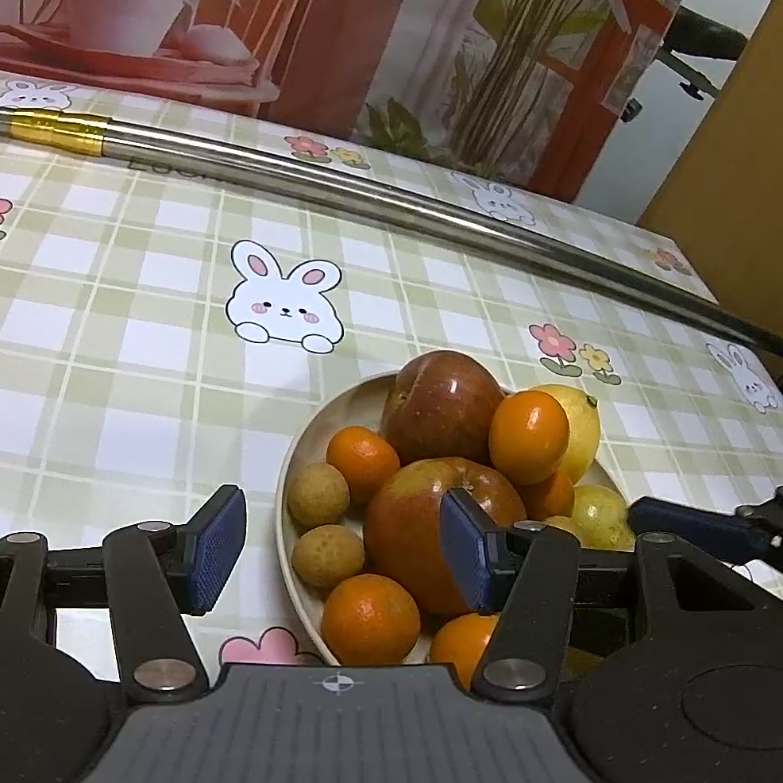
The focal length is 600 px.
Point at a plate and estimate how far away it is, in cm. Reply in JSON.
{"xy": [295, 457], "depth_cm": 24.2}
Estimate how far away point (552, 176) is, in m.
0.831
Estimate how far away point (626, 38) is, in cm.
67.5
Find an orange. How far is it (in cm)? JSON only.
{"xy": [370, 618], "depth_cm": 19.4}
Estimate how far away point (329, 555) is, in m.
0.213
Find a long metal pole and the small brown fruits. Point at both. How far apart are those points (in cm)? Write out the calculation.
Long metal pole: pixel (352, 191), depth ≈ 43.2 cm
Small brown fruits: pixel (320, 497), depth ≈ 22.7 cm
Gap across the image ≈ 17.9 cm
Depth gap = 43.2 - 22.7 = 20.5 cm
Distance = sqrt(gap across the image^2 + depth gap^2) = sqrt(17.9^2 + 20.5^2) = 27.2 cm
